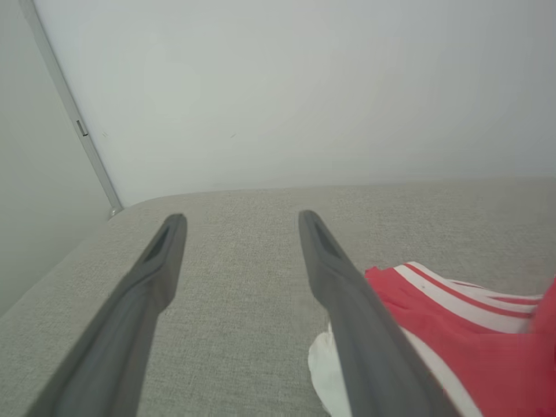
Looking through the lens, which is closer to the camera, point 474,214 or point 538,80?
point 474,214

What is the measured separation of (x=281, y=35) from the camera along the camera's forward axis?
473mm

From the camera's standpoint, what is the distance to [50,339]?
236mm

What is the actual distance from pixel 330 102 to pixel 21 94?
562 mm

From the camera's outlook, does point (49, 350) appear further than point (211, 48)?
No

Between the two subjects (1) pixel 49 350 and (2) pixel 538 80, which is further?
(2) pixel 538 80

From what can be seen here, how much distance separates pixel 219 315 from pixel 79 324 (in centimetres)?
13.5

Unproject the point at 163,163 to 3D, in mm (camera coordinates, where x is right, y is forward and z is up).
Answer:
(-262, 632, 104)

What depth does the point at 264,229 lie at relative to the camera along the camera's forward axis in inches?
13.19

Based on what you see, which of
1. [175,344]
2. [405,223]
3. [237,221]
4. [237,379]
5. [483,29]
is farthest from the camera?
[483,29]

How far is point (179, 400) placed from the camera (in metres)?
0.183

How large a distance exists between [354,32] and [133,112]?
17.94 inches

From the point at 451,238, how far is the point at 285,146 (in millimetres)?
361

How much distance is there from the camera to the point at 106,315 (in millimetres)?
64

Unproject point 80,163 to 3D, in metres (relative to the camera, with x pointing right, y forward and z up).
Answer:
(-0.436, 0.590, 0.101)

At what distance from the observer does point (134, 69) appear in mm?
529

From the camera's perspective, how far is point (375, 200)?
372 mm

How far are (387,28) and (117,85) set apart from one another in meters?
0.515

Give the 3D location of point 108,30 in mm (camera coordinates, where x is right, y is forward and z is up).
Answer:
(-322, 496, 339)

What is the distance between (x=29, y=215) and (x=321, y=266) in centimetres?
61.2

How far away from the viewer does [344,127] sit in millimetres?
537

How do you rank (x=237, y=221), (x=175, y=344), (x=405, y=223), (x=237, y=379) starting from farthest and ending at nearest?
(x=237, y=221)
(x=405, y=223)
(x=175, y=344)
(x=237, y=379)

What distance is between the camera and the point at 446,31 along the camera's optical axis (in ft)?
1.450
